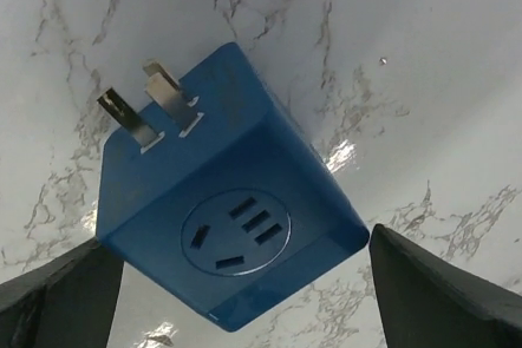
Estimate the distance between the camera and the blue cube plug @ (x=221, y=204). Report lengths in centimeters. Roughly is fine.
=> About 12 cm.
